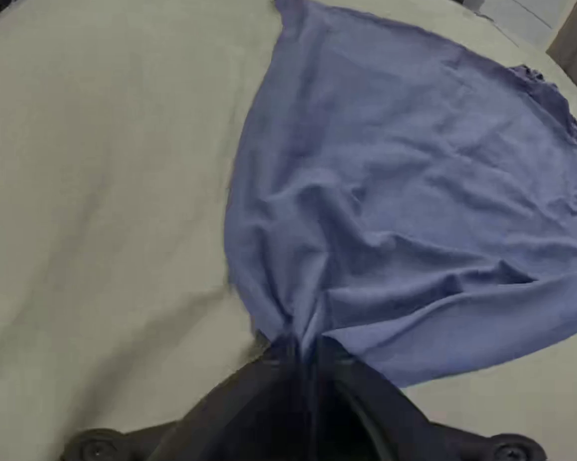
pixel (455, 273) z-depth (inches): 5.7
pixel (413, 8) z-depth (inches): 17.7
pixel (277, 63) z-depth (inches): 9.2
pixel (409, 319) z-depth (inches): 5.2
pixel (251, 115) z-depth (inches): 7.7
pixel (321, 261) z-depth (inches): 5.5
